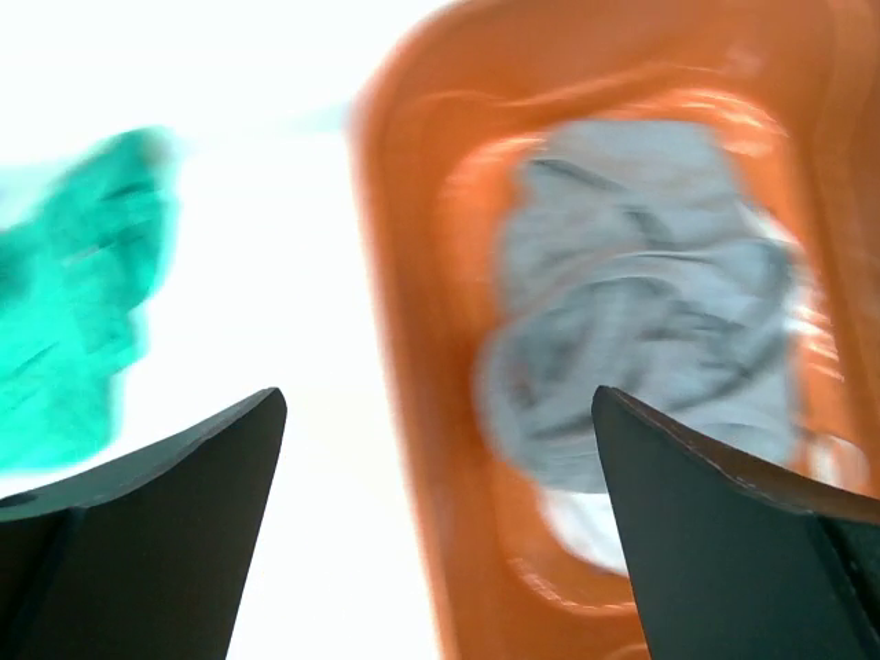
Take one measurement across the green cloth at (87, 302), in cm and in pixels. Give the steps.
True size ≈ 27.5 cm
Edge pixels: (87, 157), (87, 457)
Apparent size = 457 - 157 = 300 px
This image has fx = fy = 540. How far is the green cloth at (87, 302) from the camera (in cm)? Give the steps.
Distance from the camera = focal length * true size / apparent size = 540 * 27.5 / 300 = 49.5 cm
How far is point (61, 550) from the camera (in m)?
0.064
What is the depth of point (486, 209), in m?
0.397
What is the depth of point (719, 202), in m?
0.348
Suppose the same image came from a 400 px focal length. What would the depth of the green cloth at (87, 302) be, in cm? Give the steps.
Distance from the camera = focal length * true size / apparent size = 400 * 27.5 / 300 = 36.7 cm
